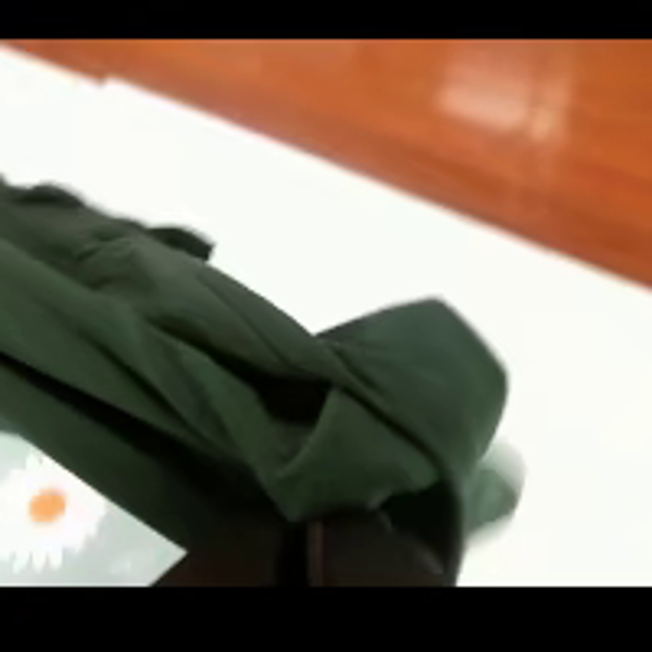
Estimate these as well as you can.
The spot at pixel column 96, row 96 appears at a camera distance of 1.002m.
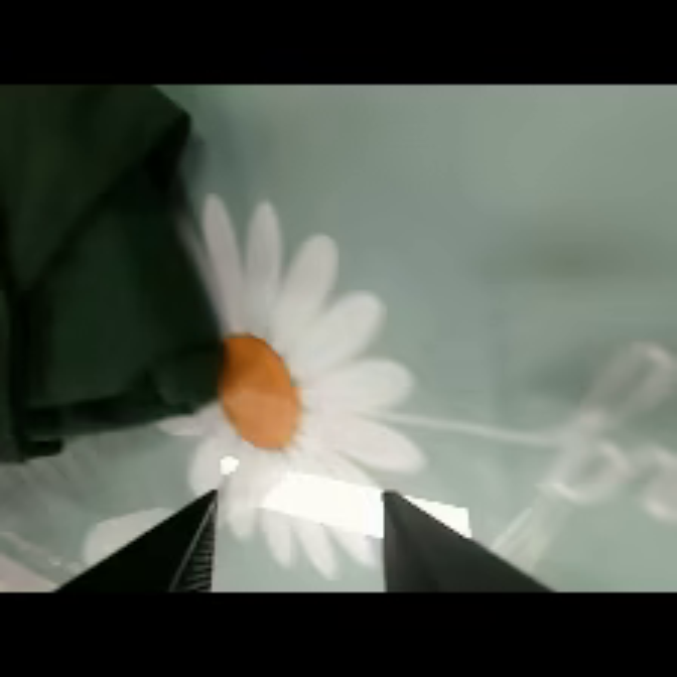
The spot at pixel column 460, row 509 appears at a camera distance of 0.195m.
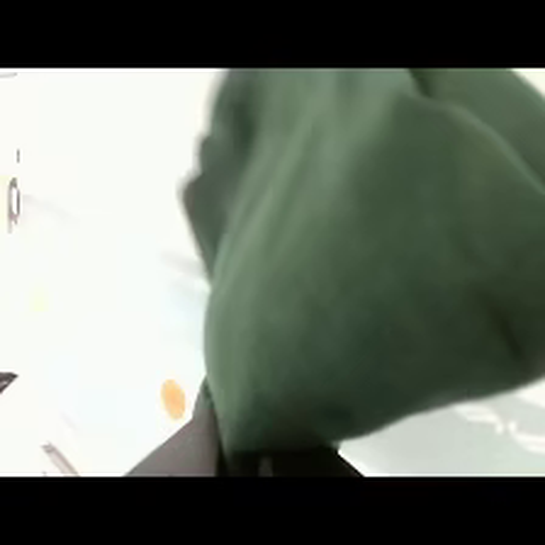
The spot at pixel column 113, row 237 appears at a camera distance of 0.572m.
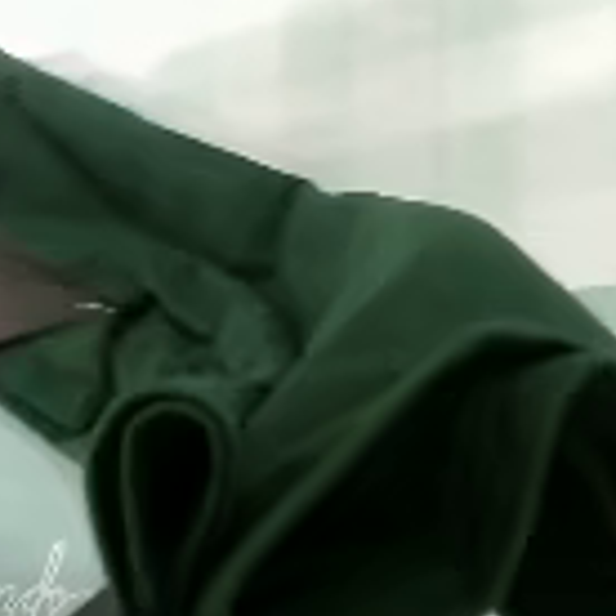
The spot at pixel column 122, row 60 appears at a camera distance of 0.572m.
